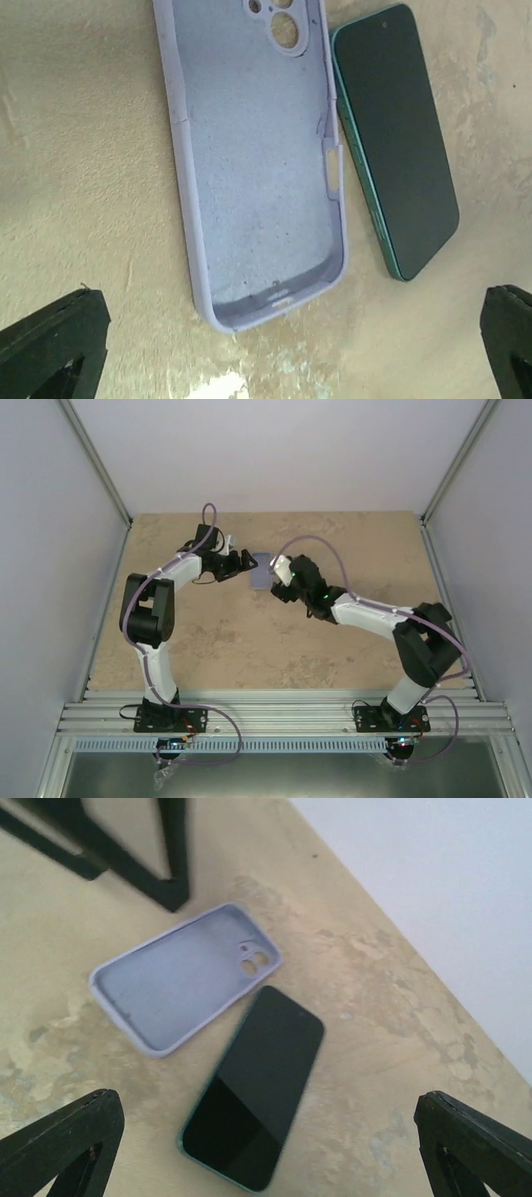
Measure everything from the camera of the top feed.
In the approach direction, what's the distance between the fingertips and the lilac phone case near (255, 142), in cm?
about 8.5 cm

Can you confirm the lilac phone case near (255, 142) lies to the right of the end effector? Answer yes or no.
no

